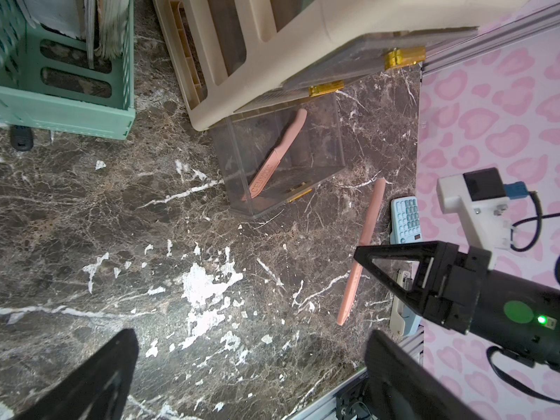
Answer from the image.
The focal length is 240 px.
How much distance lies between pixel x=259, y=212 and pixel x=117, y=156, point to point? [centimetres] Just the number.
17.0
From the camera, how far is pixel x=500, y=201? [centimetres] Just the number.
24.0
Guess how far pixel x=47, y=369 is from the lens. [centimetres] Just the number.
20.8
